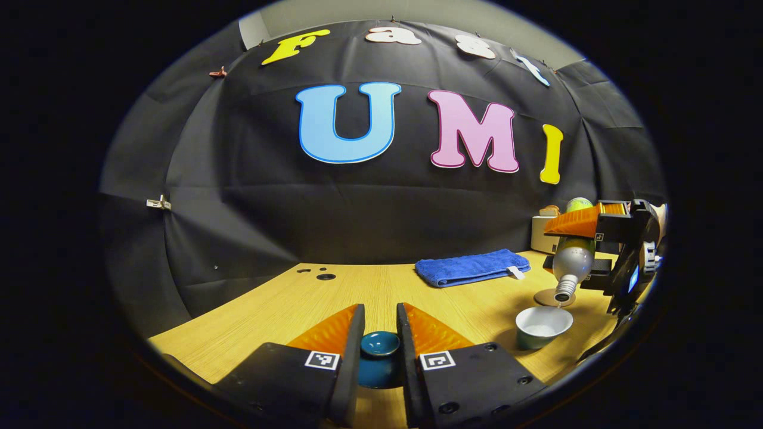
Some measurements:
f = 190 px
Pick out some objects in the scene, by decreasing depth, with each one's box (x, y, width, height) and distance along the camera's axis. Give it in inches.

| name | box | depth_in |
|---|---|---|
| pink letter M | [428, 90, 91, 83] | 20.0 |
| blue letter U | [296, 82, 105, 81] | 19.5 |
| blue towel | [415, 249, 116, 39] | 18.1 |

